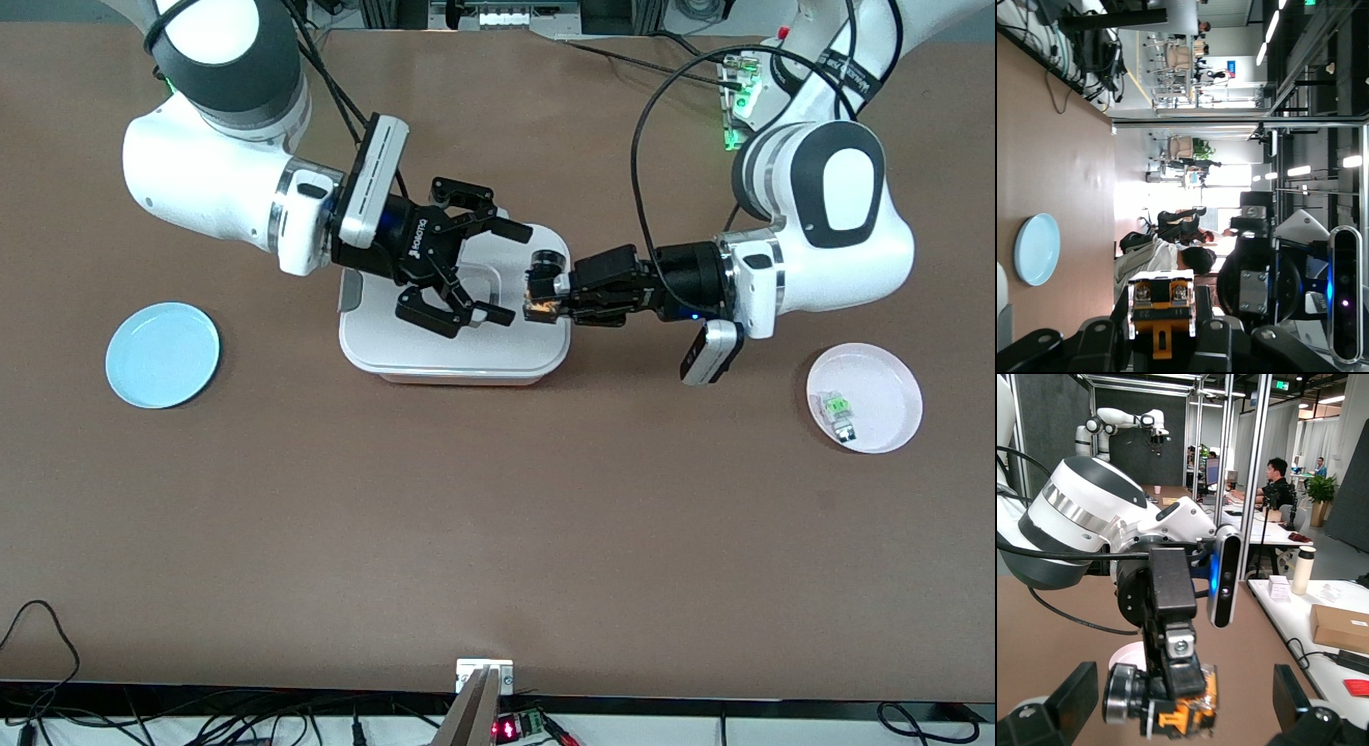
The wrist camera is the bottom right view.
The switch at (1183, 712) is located 0.105 m from the end effector's fingertips.
